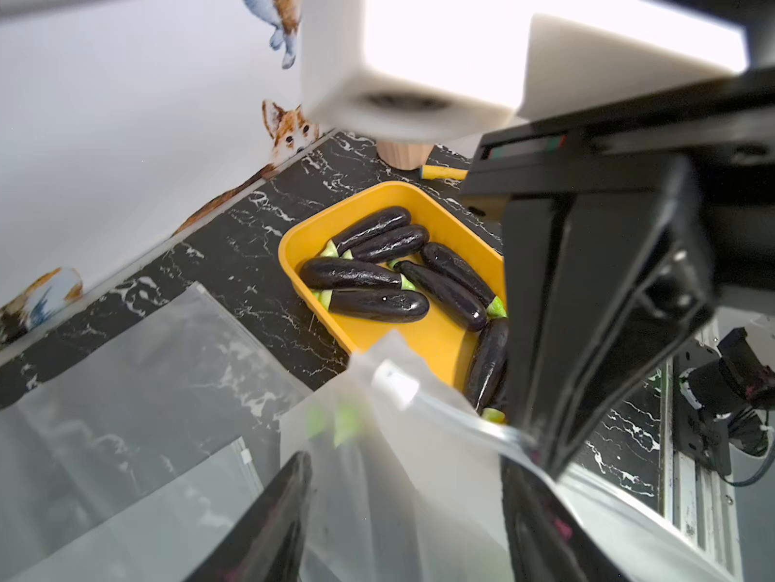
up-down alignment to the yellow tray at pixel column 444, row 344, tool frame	18 cm down.
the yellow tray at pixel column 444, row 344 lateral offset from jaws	5 cm to the right.
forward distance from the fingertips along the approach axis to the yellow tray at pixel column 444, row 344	30 cm.
